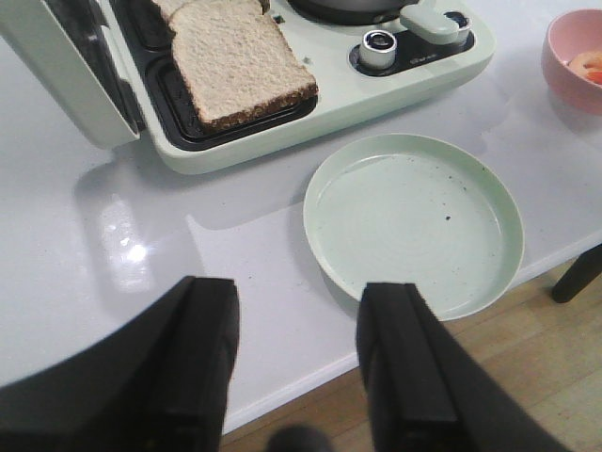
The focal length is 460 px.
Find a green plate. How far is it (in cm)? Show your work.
Pixel: (402, 207)
Edge pixels: (305, 197), (522, 249)
Size in pixels = √((522 − 305)² + (249 − 197)²) = 223 px
Real size ≈ 18.5 cm
Depth = focal length × real size ÷ size in pixels = 460 × 18.5 ÷ 223 = 38.2 cm
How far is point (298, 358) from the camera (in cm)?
34.8
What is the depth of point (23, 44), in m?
0.249
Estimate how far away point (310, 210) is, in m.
0.403
